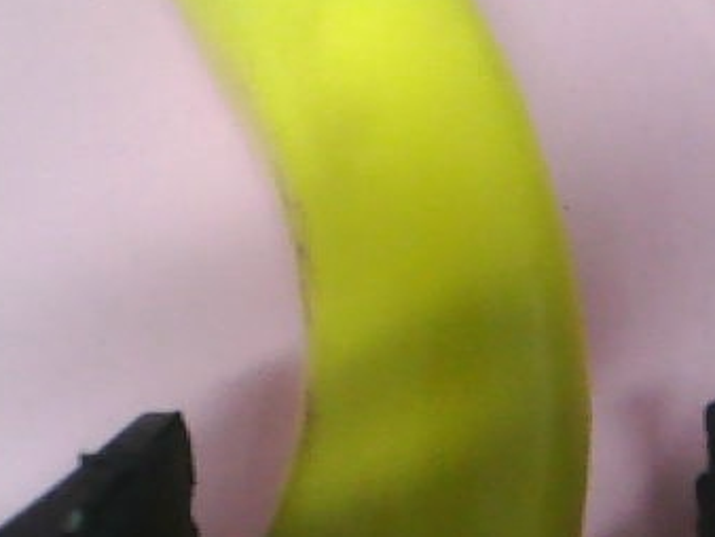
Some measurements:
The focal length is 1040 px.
The depth of the banana at <405, 258> is 0.131m.
In this image, the depth of pixel <652, 284> is roughly 0.160m.
Seen from the camera, pixel <451, 288> lies at a depth of 0.129m.
Along the optical axis, pixel <163, 220> is offset behind pixel <350, 436> by 0.038m.
Between pixel <622, 493> and pixel <443, 354>, the one closer to the camera is pixel <443, 354>.
From the look of it, pixel <407, 100> is 0.135m from the camera.
Straight-line distance, the banana at <405, 258> to pixel <652, 284>: 0.049m.
Pixel <451, 288> and pixel <622, 493> sit about 0.044m from each other.
